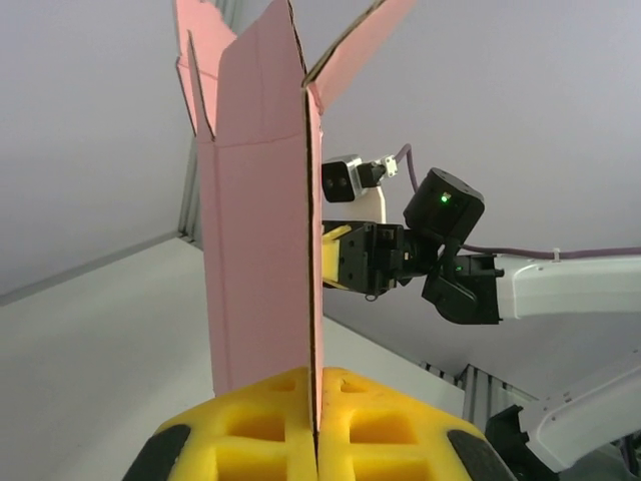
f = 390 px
**Farther one, the spot at pixel x=431, y=181 or the spot at pixel x=57, y=183?**
The spot at pixel x=57, y=183

**how much further back is the spot at pixel x=466, y=339 compared to the spot at pixel x=356, y=383
Answer in m.**
0.714 meters

**Of the two, the spot at pixel x=629, y=304 and the spot at pixel x=482, y=56, which one is farther back?**
The spot at pixel x=482, y=56

**Depth estimate for the spot at pixel x=133, y=231, please. Answer in m.**
0.822 meters

